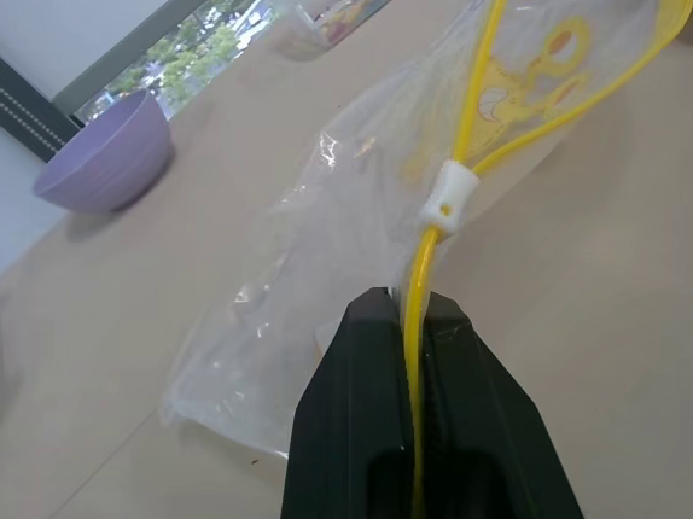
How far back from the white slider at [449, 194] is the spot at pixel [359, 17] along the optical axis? 29.0 cm.
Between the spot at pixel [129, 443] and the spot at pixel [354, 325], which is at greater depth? The spot at pixel [129, 443].
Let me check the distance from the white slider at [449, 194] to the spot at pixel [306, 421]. 4.1 cm.
